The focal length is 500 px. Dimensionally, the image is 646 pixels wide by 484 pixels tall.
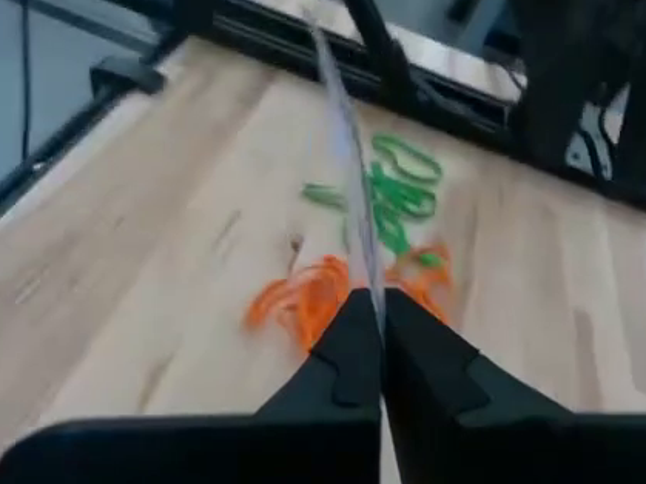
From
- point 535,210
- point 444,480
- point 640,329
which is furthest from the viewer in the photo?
point 535,210

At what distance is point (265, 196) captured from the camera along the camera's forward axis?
38.4cm

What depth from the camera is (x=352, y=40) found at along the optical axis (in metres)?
0.511

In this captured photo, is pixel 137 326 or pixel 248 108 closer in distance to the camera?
pixel 137 326

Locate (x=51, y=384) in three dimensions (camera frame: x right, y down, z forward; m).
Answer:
(-0.140, 0.074, 0.265)

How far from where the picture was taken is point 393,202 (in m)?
0.410

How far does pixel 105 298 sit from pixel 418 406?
26.8 cm

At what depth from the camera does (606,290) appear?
16.21 inches

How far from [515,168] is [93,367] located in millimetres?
405

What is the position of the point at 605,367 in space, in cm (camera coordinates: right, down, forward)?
(20.6, 9.1, 36.1)

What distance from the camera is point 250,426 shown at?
0.121 feet

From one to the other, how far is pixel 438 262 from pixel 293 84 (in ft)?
0.753

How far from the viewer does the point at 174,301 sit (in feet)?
1.020

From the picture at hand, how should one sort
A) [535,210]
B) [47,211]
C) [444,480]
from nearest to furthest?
[444,480] → [47,211] → [535,210]

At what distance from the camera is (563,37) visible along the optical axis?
0.502ft

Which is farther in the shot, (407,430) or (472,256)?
(472,256)

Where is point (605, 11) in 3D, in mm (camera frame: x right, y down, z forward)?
(86, -70, 149)

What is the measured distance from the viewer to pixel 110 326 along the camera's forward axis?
292mm

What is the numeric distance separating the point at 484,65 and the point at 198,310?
1.595 feet

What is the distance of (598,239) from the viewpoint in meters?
0.451

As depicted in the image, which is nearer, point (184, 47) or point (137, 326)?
point (137, 326)

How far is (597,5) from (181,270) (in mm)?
264

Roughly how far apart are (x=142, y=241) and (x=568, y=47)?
27.2 centimetres
